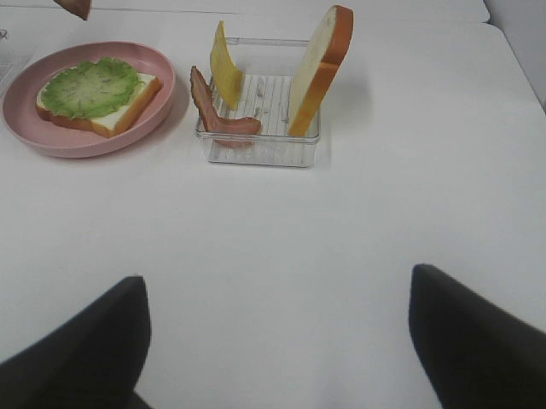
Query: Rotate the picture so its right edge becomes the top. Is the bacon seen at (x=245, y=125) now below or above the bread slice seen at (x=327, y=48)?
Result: below
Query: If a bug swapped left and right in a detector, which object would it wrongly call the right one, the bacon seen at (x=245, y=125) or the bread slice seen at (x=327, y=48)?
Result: the bacon
